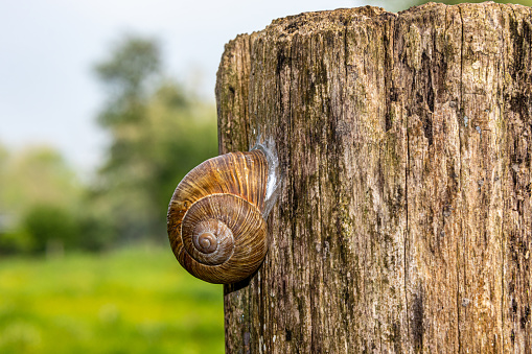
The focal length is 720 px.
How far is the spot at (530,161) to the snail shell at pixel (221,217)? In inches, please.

Estimated: 3.7 in.

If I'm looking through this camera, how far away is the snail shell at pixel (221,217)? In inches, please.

About 8.6 in from the camera.

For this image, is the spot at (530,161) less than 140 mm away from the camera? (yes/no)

no

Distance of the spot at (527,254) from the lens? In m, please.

I'd estimate 0.214 m.

